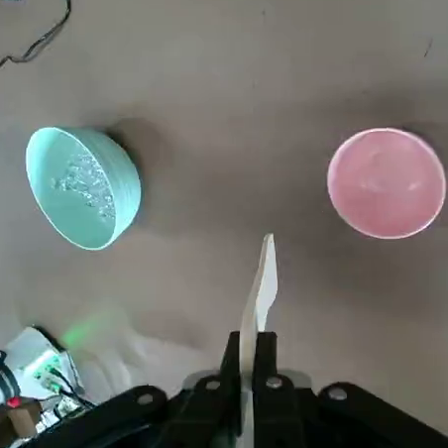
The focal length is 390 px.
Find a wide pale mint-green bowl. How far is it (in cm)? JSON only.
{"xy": [78, 221], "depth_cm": 64.8}
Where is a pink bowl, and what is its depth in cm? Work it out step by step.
Pixel: (387, 175)
Opposite edges: (328, 183), (445, 183)
Size in pixels = 445 − 328 = 117 px
Real size ≈ 11.8 cm
Distance = focal length × real size / size in pixels = 390 × 11.8 / 117 = 39.3 cm
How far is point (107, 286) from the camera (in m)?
0.82
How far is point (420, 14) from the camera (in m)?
0.37
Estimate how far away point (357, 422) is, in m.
0.09
